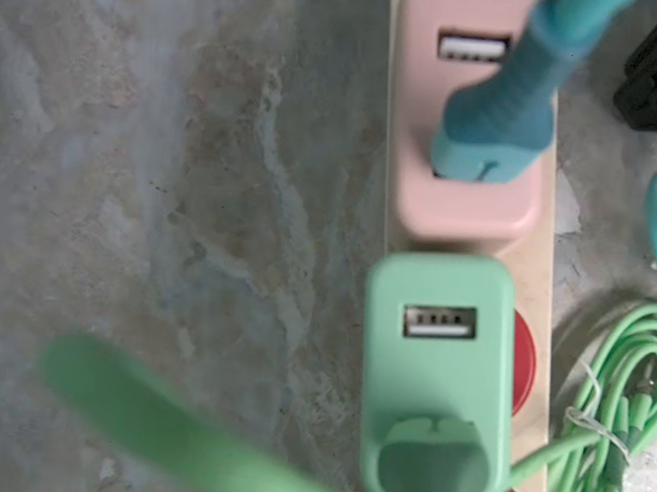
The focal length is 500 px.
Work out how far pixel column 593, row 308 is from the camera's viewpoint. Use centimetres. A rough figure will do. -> 16 centimetres.
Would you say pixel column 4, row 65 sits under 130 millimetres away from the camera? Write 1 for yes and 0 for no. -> 0
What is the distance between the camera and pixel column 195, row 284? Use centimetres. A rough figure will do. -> 19 centimetres.
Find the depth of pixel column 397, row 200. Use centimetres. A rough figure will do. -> 11 centimetres.
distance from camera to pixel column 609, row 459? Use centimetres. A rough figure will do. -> 15 centimetres.
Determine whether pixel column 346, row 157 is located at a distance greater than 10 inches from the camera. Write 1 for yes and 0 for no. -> 0
